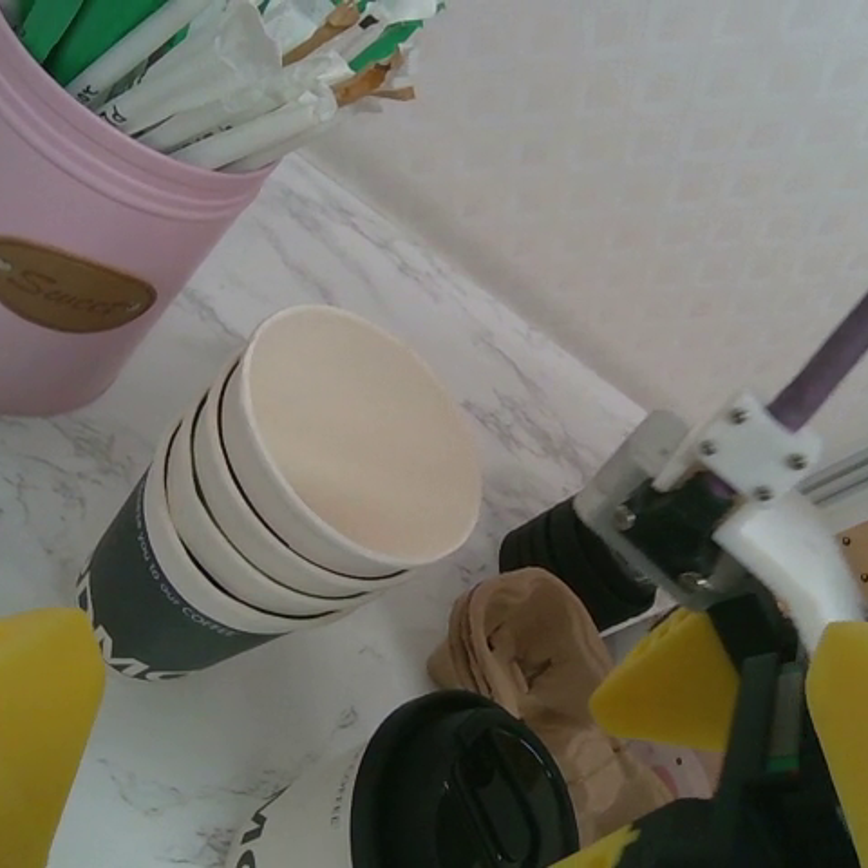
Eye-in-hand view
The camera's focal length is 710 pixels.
In the pointing direction, the distance still to close between the jaws and the coffee at (x=456, y=796) is 0.060 m.
Pointing the fingers straight at the pink holder at (x=28, y=254) calls for a shift of 0.144 m left and 0.009 m up.
The forward distance from the fingertips along the gripper's pointing direction to the pink holder at (x=28, y=254) is 0.162 m.
